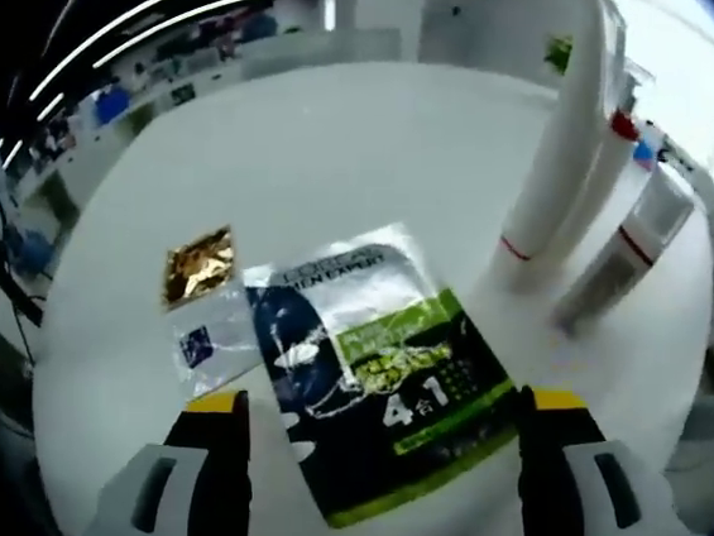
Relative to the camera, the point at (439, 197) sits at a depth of 21.9 centimetres.
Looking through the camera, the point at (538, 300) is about 15.2 centimetres away.
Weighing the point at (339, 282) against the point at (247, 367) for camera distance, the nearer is the point at (247, 367).
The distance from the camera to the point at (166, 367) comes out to 13.1 centimetres.
